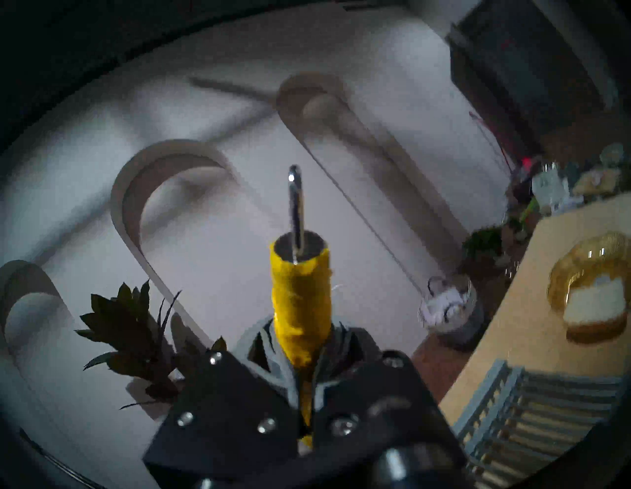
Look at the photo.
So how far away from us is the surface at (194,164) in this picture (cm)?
162.6 centimeters
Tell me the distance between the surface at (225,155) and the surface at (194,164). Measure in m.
0.288 meters
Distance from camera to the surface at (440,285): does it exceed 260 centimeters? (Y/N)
N
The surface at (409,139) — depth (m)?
2.022 meters
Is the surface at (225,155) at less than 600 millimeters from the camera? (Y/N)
N
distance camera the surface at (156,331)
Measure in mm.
1132 millimeters
